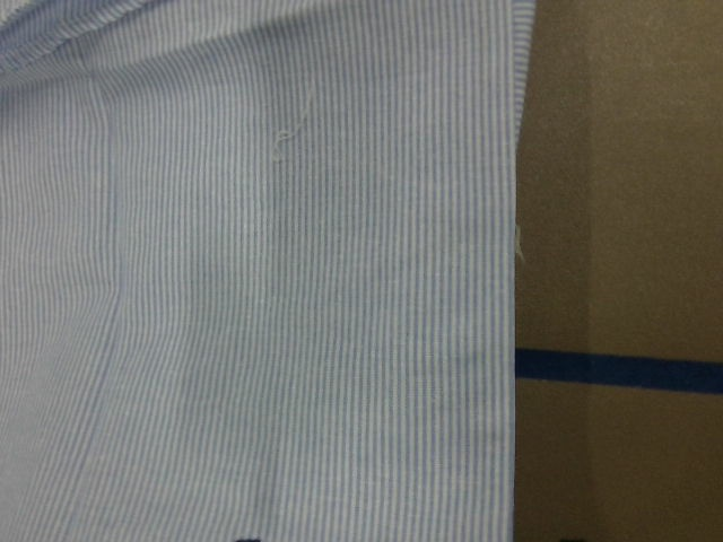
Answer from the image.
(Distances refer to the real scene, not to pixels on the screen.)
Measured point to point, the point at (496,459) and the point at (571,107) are 4.7 in apart.
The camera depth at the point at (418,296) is 6.7 in.
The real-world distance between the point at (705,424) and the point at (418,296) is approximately 3.8 in.
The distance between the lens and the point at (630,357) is 6.6 in.
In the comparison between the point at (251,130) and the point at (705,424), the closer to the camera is the point at (705,424).
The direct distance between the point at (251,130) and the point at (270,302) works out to 2.5 in.
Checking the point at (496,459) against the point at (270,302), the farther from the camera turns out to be the point at (270,302).
